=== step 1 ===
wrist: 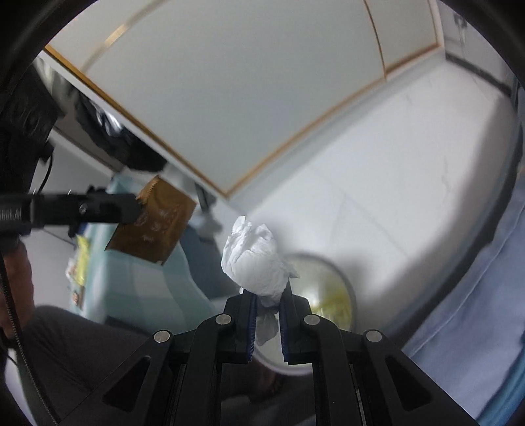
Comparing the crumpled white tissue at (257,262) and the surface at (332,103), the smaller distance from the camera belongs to the crumpled white tissue at (257,262).
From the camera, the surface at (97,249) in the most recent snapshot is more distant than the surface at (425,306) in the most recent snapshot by 11.2 centimetres.
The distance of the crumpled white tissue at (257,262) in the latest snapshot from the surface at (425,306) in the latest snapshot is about 27.9 centimetres.
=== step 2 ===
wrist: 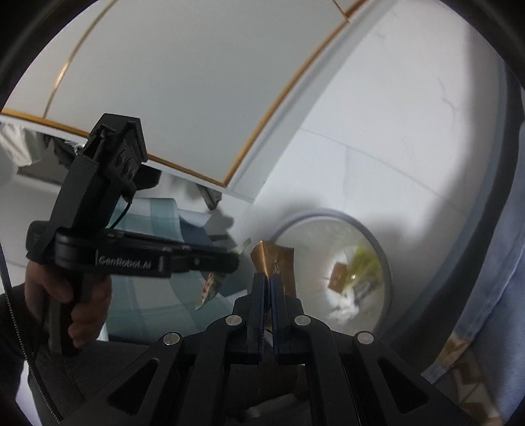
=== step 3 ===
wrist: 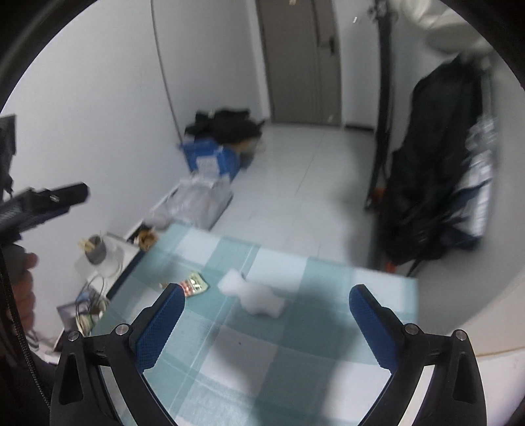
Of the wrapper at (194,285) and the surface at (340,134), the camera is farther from the surface at (340,134).
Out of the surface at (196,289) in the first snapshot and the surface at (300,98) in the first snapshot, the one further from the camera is the surface at (300,98) in the first snapshot.
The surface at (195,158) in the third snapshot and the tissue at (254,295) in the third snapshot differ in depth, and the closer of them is the tissue at (254,295) in the third snapshot.
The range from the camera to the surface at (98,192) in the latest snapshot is 68.0 centimetres.
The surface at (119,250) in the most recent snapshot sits 75.2 centimetres from the camera.
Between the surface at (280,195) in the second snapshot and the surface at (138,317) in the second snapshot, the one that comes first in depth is the surface at (138,317) in the second snapshot.
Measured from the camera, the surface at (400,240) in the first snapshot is 47.3 centimetres away.
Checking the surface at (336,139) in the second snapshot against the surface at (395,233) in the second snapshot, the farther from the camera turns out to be the surface at (336,139) in the second snapshot.
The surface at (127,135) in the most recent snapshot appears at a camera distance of 74.9 centimetres.
